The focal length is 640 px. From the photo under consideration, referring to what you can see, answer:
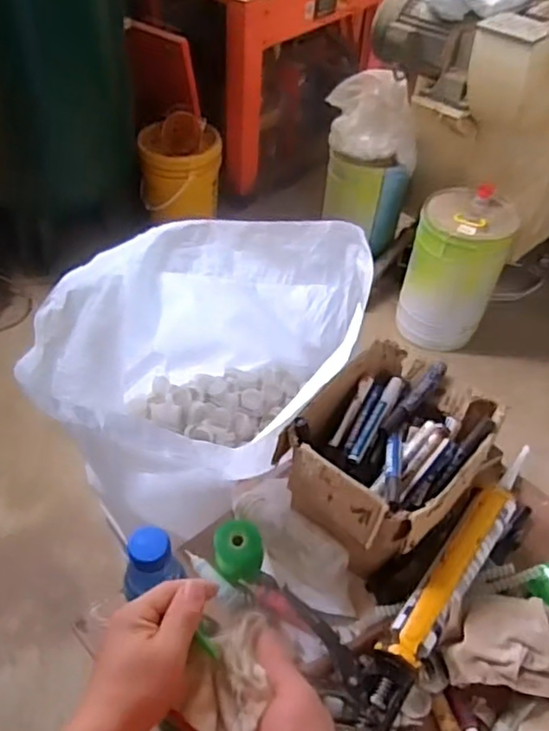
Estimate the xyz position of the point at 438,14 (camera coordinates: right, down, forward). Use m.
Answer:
(0.473, -1.023, 2.087)

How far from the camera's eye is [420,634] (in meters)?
0.669

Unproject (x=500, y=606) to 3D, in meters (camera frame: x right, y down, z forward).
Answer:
(0.253, 0.273, 0.714)

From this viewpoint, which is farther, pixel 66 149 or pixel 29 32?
pixel 66 149

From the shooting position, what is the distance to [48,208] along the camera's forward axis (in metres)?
2.503

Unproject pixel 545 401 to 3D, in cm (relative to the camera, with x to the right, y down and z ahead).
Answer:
(87.0, 12.8, 214.9)

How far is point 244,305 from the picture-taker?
1.051 metres

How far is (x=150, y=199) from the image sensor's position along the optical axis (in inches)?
106.10

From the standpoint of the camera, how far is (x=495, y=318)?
2445 millimetres

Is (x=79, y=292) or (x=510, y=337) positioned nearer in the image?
(x=79, y=292)

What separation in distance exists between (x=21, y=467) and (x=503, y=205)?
5.950 ft

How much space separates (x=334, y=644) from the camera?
2.185 feet

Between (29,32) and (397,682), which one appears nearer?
(397,682)

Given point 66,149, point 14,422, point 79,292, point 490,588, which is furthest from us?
point 66,149

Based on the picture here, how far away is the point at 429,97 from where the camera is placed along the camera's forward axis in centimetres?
218.4

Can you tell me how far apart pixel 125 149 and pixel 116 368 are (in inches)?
75.83

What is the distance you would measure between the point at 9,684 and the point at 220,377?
3.119 ft

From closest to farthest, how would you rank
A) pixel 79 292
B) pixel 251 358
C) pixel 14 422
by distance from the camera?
pixel 79 292, pixel 251 358, pixel 14 422

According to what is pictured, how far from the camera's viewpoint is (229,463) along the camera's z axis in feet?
2.444

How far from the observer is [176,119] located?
2611 millimetres

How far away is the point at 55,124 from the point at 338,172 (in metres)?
1.028

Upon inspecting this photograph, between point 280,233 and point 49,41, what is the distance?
67.79 inches

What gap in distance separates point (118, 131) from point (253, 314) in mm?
1802
